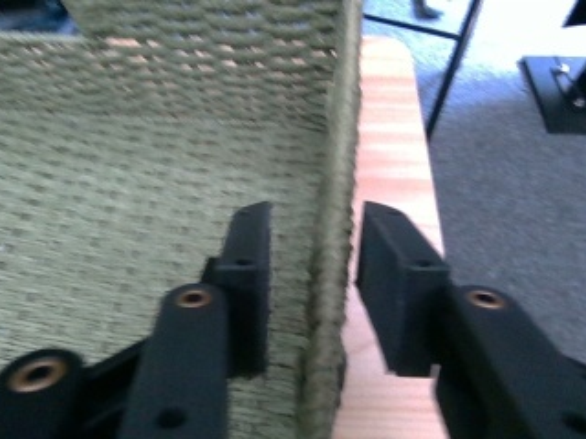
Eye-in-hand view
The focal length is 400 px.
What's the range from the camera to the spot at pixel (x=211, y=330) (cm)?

6.3

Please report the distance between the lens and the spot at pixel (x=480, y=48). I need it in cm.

124.5

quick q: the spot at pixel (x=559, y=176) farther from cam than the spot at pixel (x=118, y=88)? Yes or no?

Yes.

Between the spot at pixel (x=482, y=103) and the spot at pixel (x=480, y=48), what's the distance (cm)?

24.5

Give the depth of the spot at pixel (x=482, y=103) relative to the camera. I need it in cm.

112.2

